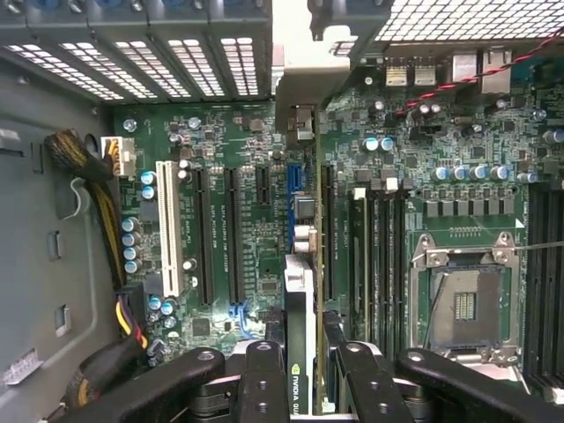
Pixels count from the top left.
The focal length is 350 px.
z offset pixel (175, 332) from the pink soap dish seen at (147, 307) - not in the image
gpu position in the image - (300, 338)
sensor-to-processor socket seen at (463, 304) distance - 24.0 centimetres
